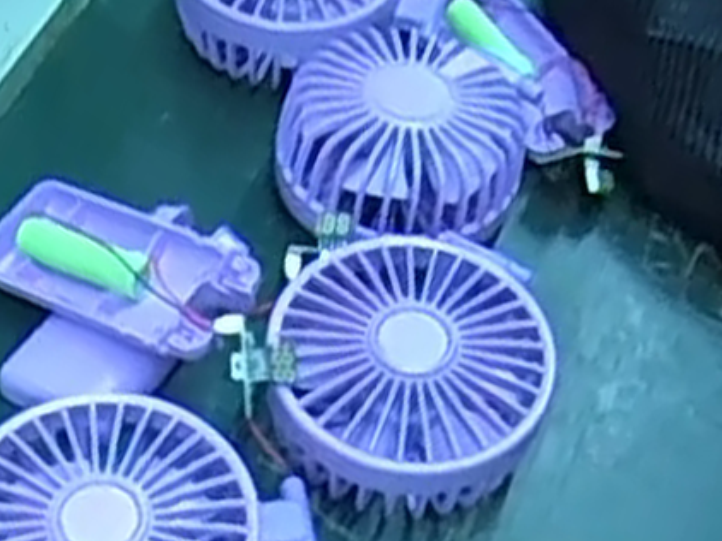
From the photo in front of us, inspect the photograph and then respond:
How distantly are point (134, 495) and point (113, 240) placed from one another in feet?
0.342

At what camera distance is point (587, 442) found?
453mm

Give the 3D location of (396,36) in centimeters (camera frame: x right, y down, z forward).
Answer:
(1.2, -8.3, 49.8)

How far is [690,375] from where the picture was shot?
1.561ft

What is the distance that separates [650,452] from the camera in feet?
1.498

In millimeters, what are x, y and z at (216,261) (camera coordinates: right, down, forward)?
(-46, -3, 437)

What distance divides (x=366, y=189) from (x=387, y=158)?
1.2 cm

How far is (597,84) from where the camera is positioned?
53.0 cm

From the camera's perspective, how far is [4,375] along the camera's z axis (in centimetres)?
43.6

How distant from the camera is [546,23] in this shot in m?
0.564

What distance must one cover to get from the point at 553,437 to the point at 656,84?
0.461 ft

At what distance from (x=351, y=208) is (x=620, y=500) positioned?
13.2 centimetres

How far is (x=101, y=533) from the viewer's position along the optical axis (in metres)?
0.363

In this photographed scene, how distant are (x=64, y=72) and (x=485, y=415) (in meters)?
0.232

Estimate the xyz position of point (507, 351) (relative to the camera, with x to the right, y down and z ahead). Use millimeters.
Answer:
(45, 25, 420)

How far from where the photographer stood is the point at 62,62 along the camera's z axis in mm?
537

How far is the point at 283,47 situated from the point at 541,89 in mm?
98

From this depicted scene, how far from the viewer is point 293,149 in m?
0.484
